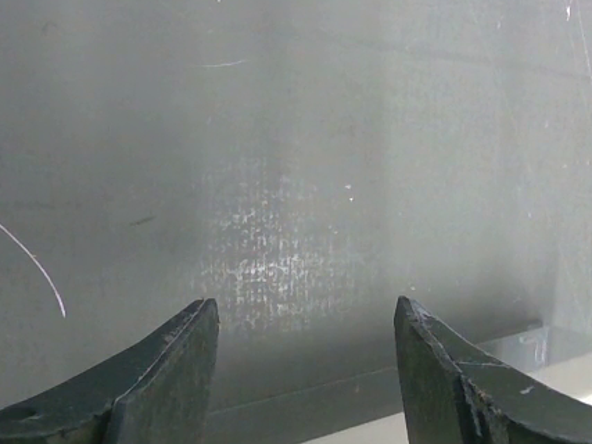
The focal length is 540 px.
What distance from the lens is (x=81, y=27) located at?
0.167m

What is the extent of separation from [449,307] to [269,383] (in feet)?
0.314

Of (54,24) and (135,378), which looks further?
(54,24)

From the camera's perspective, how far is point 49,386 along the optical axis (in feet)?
0.569

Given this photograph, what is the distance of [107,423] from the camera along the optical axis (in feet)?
0.233

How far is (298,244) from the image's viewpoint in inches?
8.31

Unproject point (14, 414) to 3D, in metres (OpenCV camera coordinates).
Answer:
(-0.039, 0.027, 0.074)

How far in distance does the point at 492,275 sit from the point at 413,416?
0.162 meters

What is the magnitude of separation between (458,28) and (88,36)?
15.3 cm

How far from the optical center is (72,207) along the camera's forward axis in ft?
0.562

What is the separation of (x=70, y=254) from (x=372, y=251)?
118mm

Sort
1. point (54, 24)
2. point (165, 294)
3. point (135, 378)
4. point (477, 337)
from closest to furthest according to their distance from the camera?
point (135, 378) → point (54, 24) → point (165, 294) → point (477, 337)

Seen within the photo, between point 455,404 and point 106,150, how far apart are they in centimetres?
13.4

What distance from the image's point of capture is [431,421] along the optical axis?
104 millimetres

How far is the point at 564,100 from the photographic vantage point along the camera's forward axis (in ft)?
0.903

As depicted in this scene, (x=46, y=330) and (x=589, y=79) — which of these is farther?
(x=589, y=79)

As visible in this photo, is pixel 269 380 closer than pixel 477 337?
Yes

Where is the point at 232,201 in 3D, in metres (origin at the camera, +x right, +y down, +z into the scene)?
(-0.023, -0.007, 0.196)

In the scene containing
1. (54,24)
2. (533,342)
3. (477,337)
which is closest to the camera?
(54,24)

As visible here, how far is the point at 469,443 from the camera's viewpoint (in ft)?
0.260

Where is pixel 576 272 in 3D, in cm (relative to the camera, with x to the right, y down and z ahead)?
(15.5, 2.8, 29.6)

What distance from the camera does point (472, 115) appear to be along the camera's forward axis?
0.246m

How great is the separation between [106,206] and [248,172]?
5.1 centimetres
